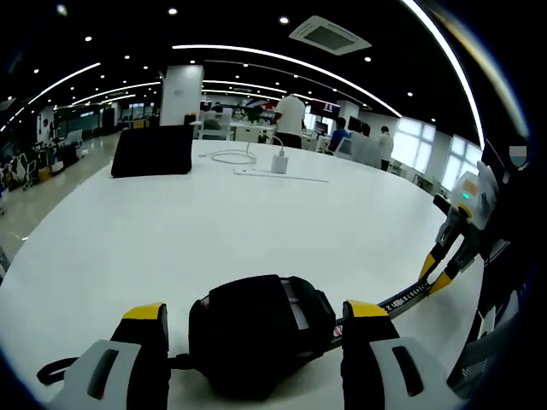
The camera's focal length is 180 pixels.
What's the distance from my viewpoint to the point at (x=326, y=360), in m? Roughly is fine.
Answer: Roughly 0.11 meters.
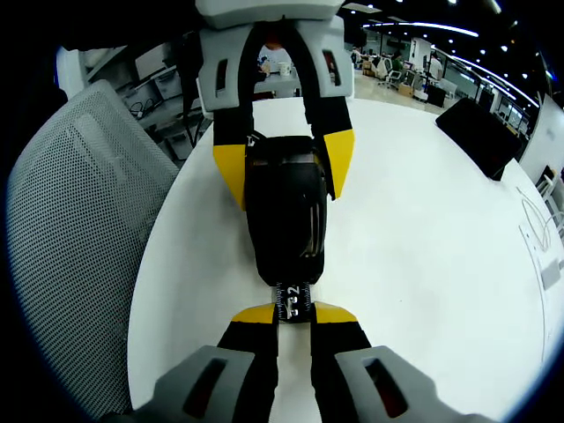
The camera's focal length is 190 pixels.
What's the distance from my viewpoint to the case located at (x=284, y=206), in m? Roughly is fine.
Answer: Roughly 0.09 meters.
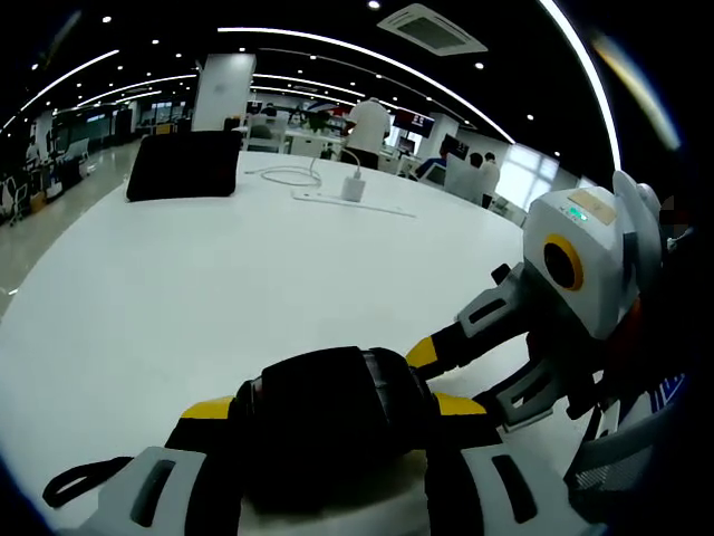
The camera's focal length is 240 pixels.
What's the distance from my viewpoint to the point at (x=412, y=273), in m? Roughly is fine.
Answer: Roughly 0.32 meters.
